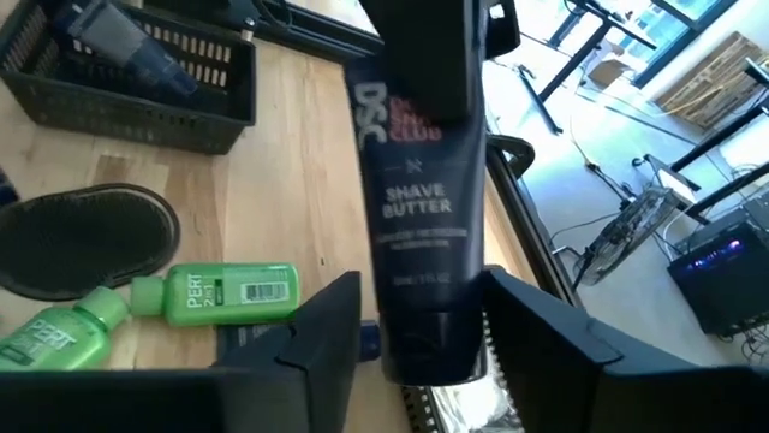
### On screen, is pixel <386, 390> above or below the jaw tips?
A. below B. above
A

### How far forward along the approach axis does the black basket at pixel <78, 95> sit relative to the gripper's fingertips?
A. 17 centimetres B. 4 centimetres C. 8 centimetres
A

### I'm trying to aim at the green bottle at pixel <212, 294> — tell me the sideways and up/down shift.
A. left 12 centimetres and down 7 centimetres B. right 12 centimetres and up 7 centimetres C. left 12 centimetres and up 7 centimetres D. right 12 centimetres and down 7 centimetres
A

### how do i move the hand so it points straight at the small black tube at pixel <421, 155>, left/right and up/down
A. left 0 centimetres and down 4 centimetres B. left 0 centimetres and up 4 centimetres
B

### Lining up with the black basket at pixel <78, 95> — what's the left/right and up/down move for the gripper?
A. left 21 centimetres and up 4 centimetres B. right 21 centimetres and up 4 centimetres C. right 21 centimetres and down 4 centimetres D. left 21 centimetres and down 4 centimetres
A

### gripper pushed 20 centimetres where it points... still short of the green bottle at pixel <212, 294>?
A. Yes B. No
B

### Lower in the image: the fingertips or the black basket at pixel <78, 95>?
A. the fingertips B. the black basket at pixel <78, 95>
A

